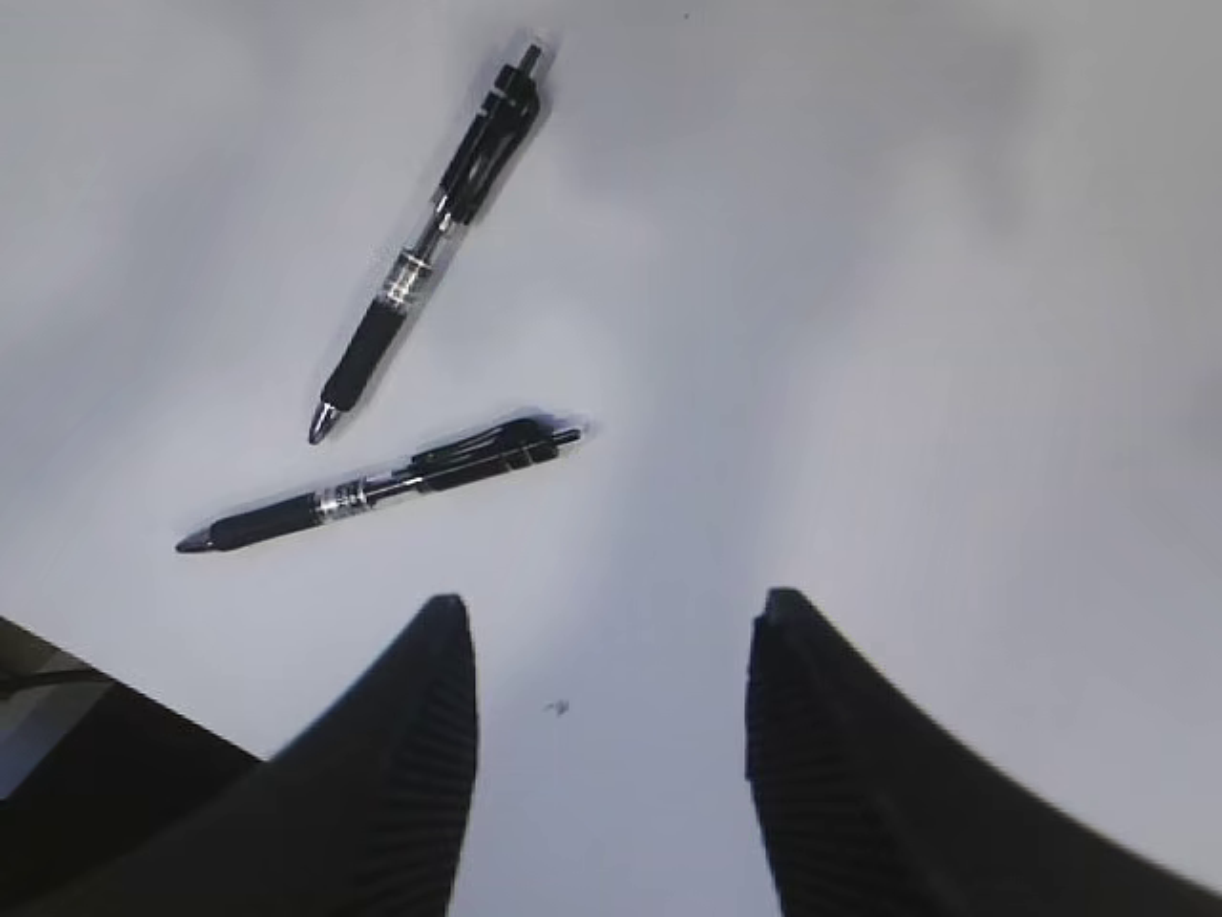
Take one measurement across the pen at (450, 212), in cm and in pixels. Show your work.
True size ≈ 14.4 cm
Opposite edges: (325, 436), (541, 51)
Size in pixels = √((541 - 325)² + (436 - 51)²) = 441 px
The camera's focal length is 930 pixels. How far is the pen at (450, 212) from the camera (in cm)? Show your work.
Distance = focal length × true size / size in pixels = 930 × 14.4 / 441 = 30.4 cm
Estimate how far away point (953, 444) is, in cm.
28.9
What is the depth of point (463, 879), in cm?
33.7
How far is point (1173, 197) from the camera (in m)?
0.270
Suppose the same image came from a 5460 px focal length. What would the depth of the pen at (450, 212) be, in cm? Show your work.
Distance = focal length × true size / size in pixels = 5460 × 14.4 / 441 = 178.3 cm
